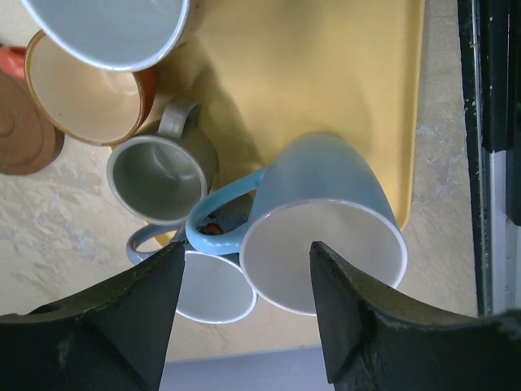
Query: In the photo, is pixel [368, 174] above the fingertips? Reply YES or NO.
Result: YES
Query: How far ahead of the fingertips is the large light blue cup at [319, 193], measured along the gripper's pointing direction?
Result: 0.6 inches
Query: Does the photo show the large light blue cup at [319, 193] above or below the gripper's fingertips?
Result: above
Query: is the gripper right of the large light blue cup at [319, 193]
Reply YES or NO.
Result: NO
